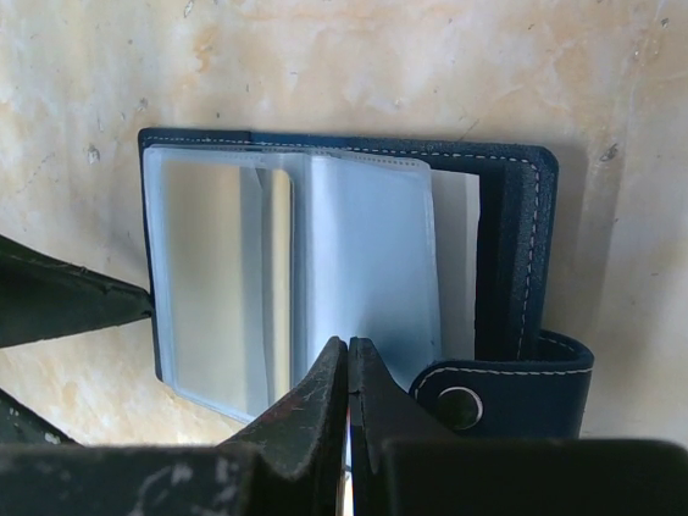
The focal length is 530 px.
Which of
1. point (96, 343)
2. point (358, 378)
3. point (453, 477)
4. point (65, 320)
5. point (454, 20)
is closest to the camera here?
point (453, 477)

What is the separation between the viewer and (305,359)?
0.539 feet

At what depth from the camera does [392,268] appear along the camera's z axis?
13.6 cm

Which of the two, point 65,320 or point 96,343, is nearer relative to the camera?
point 65,320

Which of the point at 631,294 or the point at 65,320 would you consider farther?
the point at 65,320

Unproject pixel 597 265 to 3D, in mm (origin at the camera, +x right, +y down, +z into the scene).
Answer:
(59, 2, 120)

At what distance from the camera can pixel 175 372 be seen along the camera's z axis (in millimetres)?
203

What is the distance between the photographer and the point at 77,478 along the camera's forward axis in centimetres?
3.3

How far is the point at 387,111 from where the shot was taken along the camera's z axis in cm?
14.5

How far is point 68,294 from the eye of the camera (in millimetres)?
202

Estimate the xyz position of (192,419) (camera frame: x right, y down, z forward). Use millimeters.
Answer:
(-66, 70, 229)

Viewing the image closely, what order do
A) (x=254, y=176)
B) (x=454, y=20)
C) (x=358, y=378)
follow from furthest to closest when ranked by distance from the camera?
(x=254, y=176), (x=454, y=20), (x=358, y=378)

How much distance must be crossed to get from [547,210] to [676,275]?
0.101ft

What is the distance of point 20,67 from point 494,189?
0.24 m

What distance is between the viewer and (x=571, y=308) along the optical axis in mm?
126

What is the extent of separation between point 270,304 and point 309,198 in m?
0.04

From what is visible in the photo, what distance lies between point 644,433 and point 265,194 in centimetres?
11.9

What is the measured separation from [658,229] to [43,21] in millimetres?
251

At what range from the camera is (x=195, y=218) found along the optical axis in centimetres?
17.8

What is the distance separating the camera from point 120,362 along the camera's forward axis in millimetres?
254

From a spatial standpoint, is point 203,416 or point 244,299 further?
point 203,416

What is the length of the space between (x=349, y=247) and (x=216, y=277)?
2.28 inches

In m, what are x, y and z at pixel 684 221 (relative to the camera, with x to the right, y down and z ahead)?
(0.072, -0.008, 0.108)
